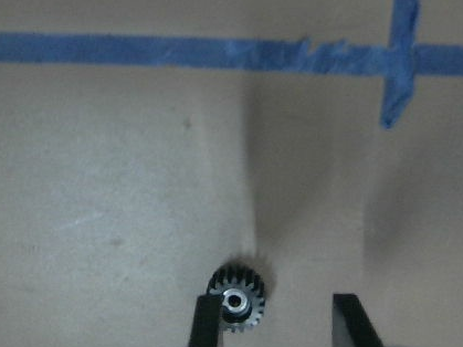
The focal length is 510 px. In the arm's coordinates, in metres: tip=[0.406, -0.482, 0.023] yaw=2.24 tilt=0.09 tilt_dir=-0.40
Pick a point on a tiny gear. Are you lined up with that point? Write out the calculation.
Tiny gear: at (238, 283)
Going straight down, the gripper lands at: (277, 283)
Gap right in the picture ≈ -0.014 m
Gap up in the picture ≈ 0.003 m
Picture right, in the arm's axes = (cos(yaw), sin(yaw)) = (cos(2.24), sin(2.24)) = (-0.620, 0.784)
Picture up, in the arm's axes = (-sin(yaw), cos(yaw)) = (-0.784, -0.620)
Move = gap right × picture right + gap up × picture up = -0.014 × (-0.620, 0.784) + 0.003 × (-0.784, -0.620) = (0.006, -0.013) m
Target = tip + move = (0.406, -0.482) + (0.006, -0.013) = (0.412, -0.495) m
Distance to move = √(0.006² + (-0.013)²) = 0.014 m
Lined up (within 0.02 m)? 0.014 < 0.02, so yes
